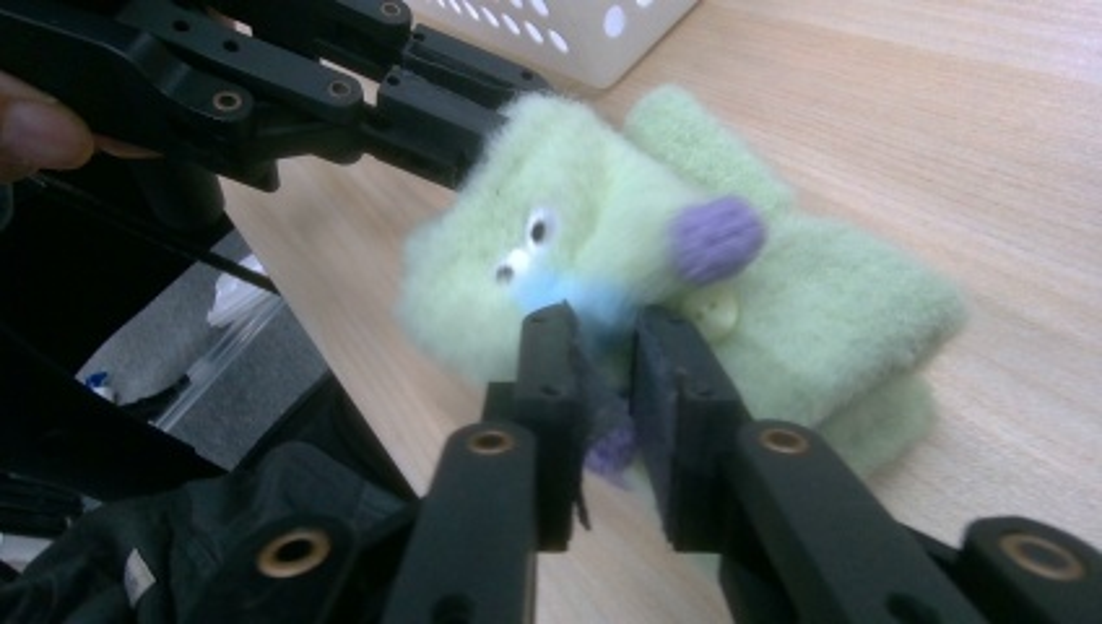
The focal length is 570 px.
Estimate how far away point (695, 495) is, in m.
0.073
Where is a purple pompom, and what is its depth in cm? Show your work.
Pixel: (718, 232)
Edges: (673, 252), (763, 226)
Apparent span = sqrt((763 - 673)^2 + (252 - 226)^2) = 94 px
Actual span: about 1.4 cm
Depth = focal length * actual span / apparent span = 570 * 1.4 / 94 = 8.5 cm
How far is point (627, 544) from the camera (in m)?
0.131
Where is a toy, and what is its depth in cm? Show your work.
Pixel: (601, 219)
Edges: (453, 206), (960, 324)
Apparent span = sqrt((960 - 453)^2 + (324 - 206)^2) = 521 px
Actual span: about 8.6 cm
Depth = focal length * actual span / apparent span = 570 * 8.6 / 521 = 9.4 cm
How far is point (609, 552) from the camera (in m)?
0.132
